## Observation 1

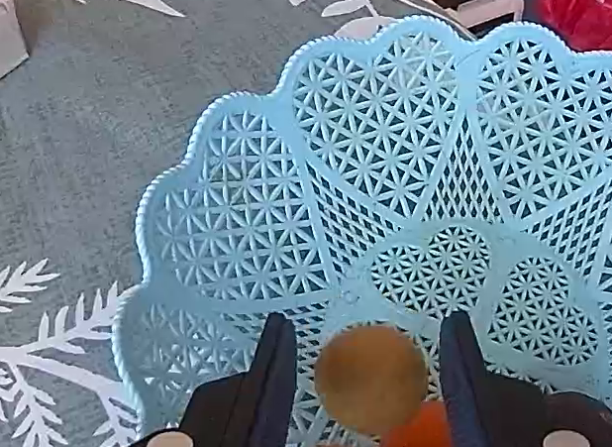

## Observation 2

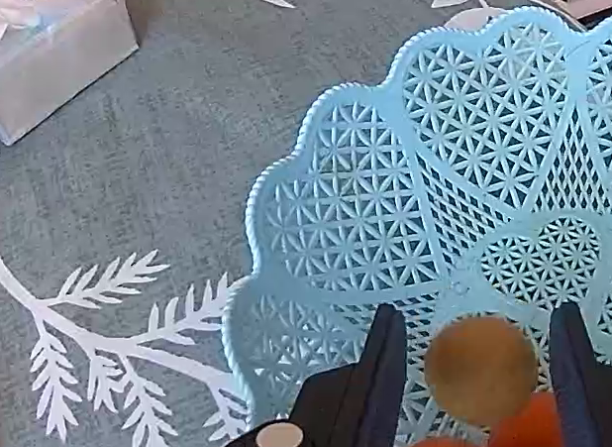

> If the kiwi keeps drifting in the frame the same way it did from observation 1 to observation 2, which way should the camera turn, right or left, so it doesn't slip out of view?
right
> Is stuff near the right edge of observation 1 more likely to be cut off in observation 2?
yes
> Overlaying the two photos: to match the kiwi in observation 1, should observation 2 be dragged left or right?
left
